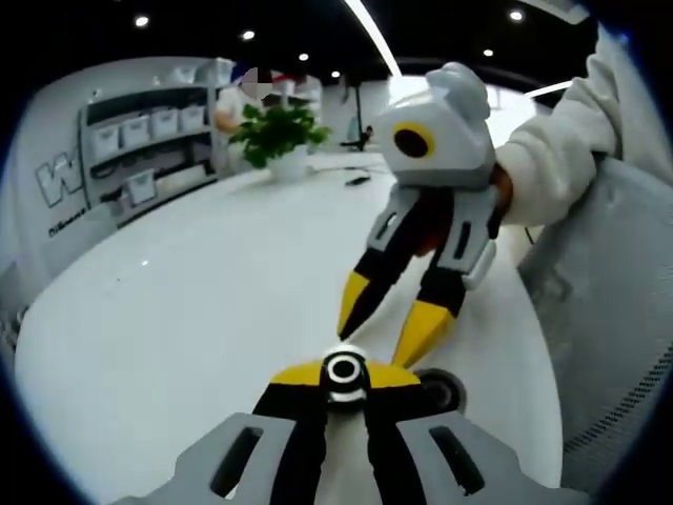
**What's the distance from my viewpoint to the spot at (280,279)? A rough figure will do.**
238 millimetres

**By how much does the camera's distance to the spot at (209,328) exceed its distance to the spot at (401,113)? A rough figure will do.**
65 millimetres

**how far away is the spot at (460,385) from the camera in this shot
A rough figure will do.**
101 millimetres

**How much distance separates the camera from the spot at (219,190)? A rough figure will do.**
797 millimetres

